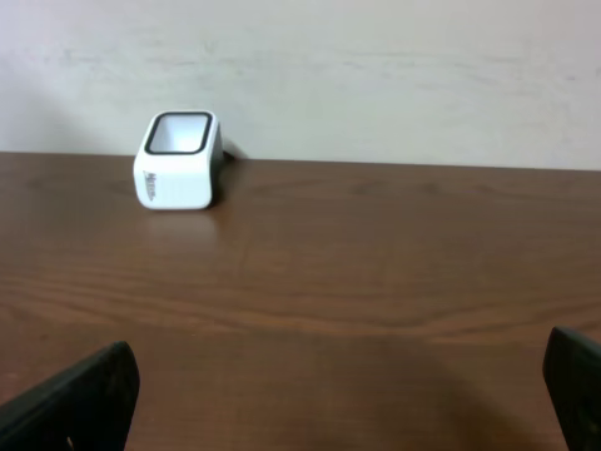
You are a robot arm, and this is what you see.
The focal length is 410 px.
> In terms of depth, which comes first from the camera: point x=336, y=264 or point x=1, y=422?
Point x=1, y=422.
> Along the viewing direction, how far away is point x=169, y=44, in centimetres?
54.8 centimetres.
> What's the distance to point x=33, y=114 from the camera position, in centimetres?
63.0 centimetres.
